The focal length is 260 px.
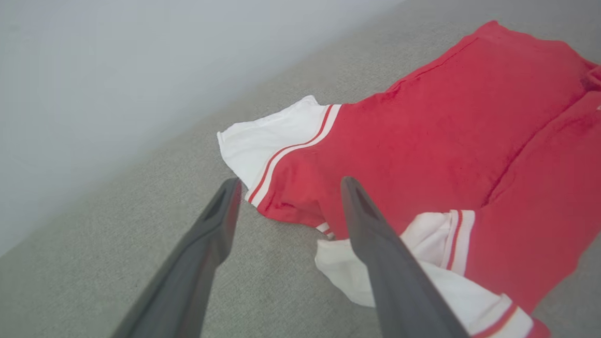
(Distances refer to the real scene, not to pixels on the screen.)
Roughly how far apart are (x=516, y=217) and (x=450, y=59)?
227mm

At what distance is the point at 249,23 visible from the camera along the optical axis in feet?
1.586

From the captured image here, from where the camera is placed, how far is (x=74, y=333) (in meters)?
0.225

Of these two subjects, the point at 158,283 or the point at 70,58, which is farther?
the point at 70,58

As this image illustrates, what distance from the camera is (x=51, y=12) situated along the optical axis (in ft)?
1.060

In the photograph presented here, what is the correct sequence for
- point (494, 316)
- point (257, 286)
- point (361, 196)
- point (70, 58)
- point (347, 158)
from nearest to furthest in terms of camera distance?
point (361, 196) < point (494, 316) < point (257, 286) < point (347, 158) < point (70, 58)

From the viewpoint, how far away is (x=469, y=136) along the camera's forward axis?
261 mm

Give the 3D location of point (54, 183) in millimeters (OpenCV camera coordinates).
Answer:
(-474, 28, 470)

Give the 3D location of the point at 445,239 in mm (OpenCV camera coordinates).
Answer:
(106, 51, 183)

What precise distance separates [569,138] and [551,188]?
6.8 cm

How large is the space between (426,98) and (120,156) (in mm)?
562

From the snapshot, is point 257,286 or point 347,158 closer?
point 257,286

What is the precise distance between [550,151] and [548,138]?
1.7 cm

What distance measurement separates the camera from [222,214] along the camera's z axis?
3.31 inches

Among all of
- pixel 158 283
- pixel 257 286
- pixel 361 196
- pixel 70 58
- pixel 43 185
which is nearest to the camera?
pixel 158 283

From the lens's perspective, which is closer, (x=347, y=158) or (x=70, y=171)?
(x=347, y=158)

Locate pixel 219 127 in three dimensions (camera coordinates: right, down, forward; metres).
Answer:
(-0.114, -0.060, 0.359)

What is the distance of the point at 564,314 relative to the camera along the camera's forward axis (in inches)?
6.88

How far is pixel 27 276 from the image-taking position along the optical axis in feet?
0.915

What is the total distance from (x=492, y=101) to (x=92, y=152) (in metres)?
0.650

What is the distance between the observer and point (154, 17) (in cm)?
39.4

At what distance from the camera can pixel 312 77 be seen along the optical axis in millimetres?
376

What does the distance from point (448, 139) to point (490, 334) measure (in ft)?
0.629
